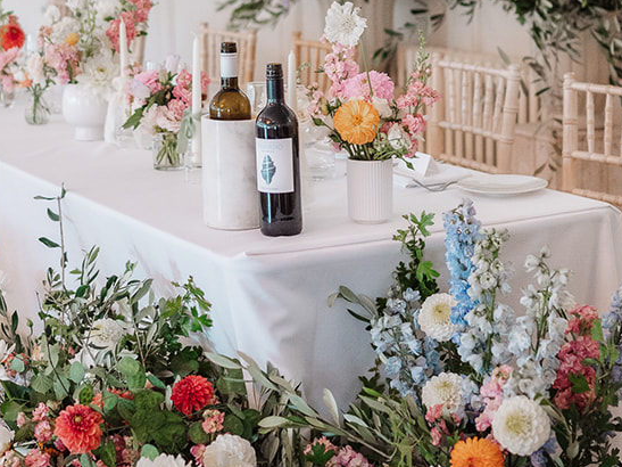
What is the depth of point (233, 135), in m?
2.762
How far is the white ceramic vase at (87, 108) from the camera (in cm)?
377.1
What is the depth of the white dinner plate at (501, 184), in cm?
302.5
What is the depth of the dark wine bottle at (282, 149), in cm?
267.4
